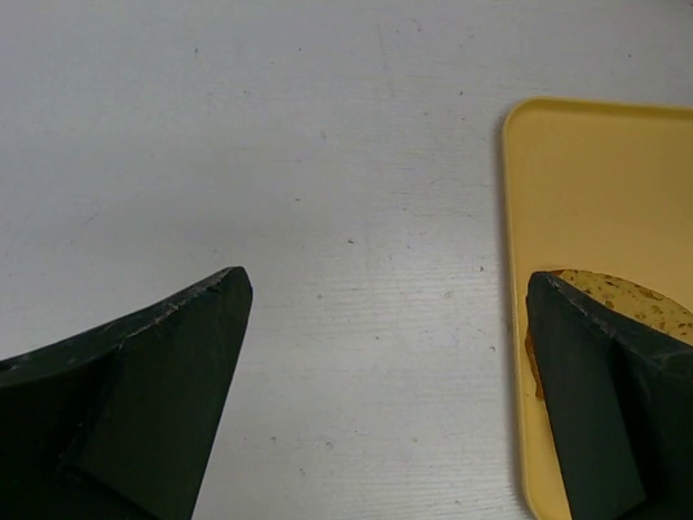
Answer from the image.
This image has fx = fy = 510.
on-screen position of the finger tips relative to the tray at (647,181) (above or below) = below
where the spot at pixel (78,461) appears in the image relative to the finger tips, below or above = below
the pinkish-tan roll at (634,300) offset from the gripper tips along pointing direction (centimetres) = 9.8
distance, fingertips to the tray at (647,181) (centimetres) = 32.1
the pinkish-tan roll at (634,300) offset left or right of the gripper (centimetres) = right 16.2
